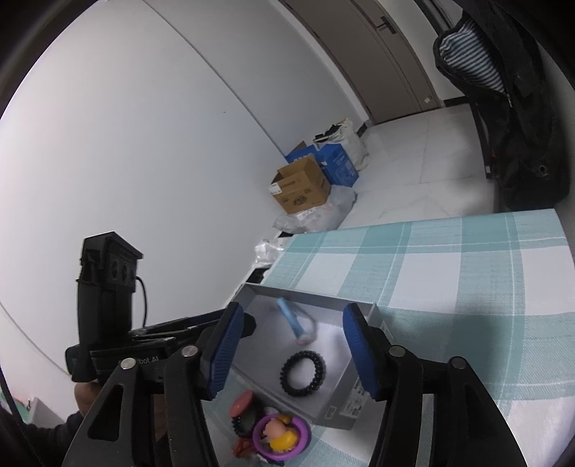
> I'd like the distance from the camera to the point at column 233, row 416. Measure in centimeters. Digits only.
18.2
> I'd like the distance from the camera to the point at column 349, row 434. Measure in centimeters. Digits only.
13.3
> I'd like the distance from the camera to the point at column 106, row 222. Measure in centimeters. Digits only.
69.7
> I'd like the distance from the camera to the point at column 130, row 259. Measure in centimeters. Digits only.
18.1
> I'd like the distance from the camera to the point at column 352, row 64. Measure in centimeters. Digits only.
164.4
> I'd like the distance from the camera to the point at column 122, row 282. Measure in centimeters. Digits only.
15.3
